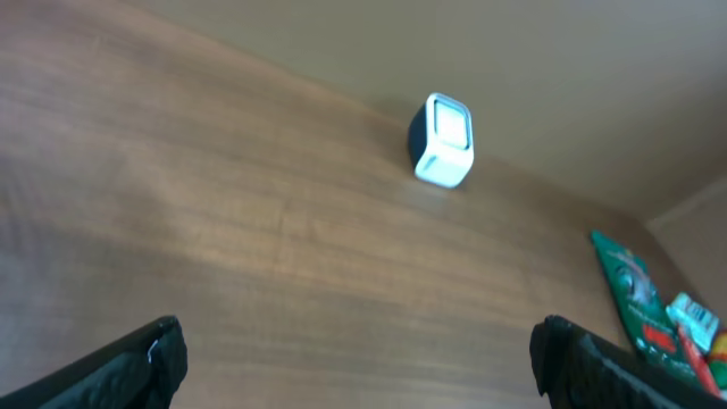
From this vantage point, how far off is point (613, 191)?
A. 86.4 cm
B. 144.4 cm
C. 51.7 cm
A.
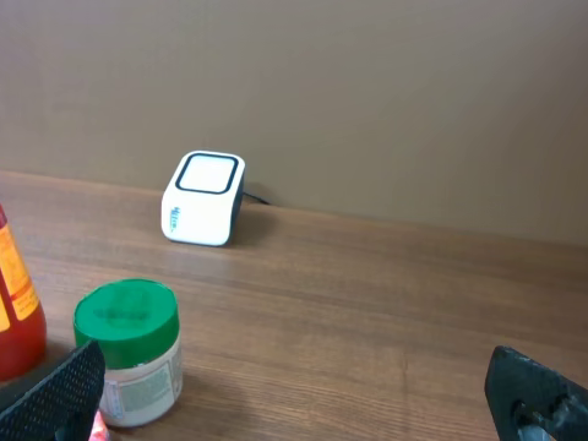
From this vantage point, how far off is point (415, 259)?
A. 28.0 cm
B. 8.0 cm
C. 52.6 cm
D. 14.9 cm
C.
